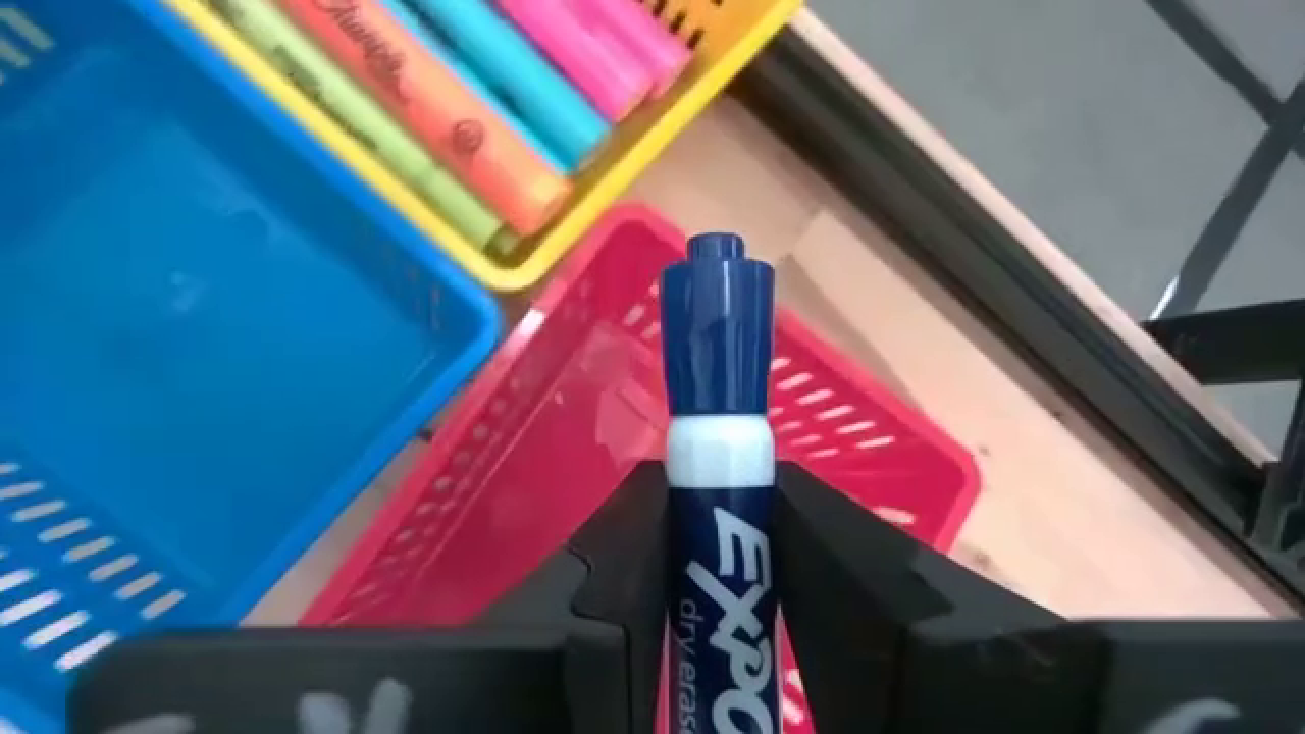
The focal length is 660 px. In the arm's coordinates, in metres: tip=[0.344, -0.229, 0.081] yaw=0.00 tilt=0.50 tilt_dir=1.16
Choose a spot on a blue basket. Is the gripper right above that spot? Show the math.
Blue basket: pixel (184, 349)
Where the gripper would land: (720, 482)
Offset right in the image ~ -0.121 m
Offset up in the image ~ 0.030 m
Image right, in the arm's axes = (cos(yaw), sin(yaw)) = (cos(0.00), sin(0.00)) = (1.000, 0.000)
Image up, in the arm's axes = (-sin(yaw), cos(yaw)) = (0.000, 1.000)
Move = offset right * image right + offset up * image up = -0.121 * (1.000, 0.000) + 0.030 * (0.000, 1.000) = (-0.121, 0.030) m
New position = tip + move = (0.344, -0.229) + (-0.121, 0.030) = (0.223, -0.199) m
Distance to move = sqrt((-0.121)**2 + 0.030**2) = 0.125 m
Lined up (within 0.02 m)? 0.125 >= 0.02, so no
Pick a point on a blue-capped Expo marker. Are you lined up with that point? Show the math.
Blue-capped Expo marker: pixel (712, 388)
Where the gripper would land: (720, 482)
Offset right in the image ~ -0.007 m
Offset up in the image ~ 0.015 m
Image right, in the arm's axes = (cos(yaw), sin(yaw)) = (cos(0.00), sin(0.00)) = (1.000, 0.000)
Image up, in the arm's axes = (-sin(yaw), cos(yaw)) = (0.000, 1.000)
Move = offset right * image right + offset up * image up = -0.007 * (1.000, 0.000) + 0.015 * (0.000, 1.000) = (-0.007, 0.015) m
New position = tip + move = (0.344, -0.229) + (-0.007, 0.015) = (0.337, -0.214) m
Distance to move = sqrt((-0.007)**2 + 0.015**2) = 0.017 m
Lined up (within 0.02 m)? 0.017 < 0.02, so yes
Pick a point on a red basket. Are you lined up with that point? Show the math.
Red basket: pixel (857, 441)
Where the gripper would land: (720, 482)
Offset right in the image ~ 0.060 m
Offset up in the image ~ 0.006 m
Image right, in the arm's axes = (cos(yaw), sin(yaw)) = (cos(0.00), sin(0.00)) = (1.000, 0.000)
Image up, in the arm's axes = (-sin(yaw), cos(yaw)) = (0.000, 1.000)
Move = offset right * image right + offset up * image up = 0.060 * (1.000, 0.000) + 0.006 * (0.000, 1.000) = (0.060, 0.006) m
New position = tip + move = (0.344, -0.229) + (0.060, 0.006) = (0.404, -0.223) m
Distance to move = sqrt(0.060**2 + 0.006**2) = 0.060 m
Lined up (within 0.02 m)? 0.060 >= 0.02, so no
